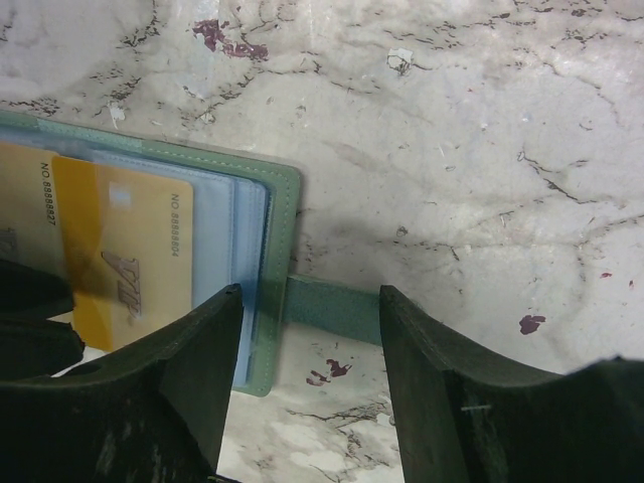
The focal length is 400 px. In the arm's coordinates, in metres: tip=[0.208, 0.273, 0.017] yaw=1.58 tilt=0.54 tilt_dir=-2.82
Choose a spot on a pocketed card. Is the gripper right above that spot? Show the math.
Pocketed card: pixel (126, 220)
Spot straight below the gripper: (313, 287)
Gap right in the picture: about -0.067 m
Gap up in the picture: about 0.030 m
Picture right, in the arm's axes = (cos(yaw), sin(yaw)) = (cos(1.58), sin(1.58)) = (-0.009, 1.000)
Picture up, in the arm's axes = (-sin(yaw), cos(yaw)) = (-1.000, -0.009)
Move = gap right * picture right + gap up * picture up = -0.067 * (-0.009, 1.000) + 0.030 * (-1.000, -0.009) = (-0.029, -0.067) m
Target = tip + move = (0.208, 0.273) + (-0.029, -0.067) = (0.179, 0.206) m
Length of the move = sqrt((-0.029)^2 + (-0.067)^2) = 0.073 m
Lined up (within 0.02 m)? 0.073 >= 0.02, so no
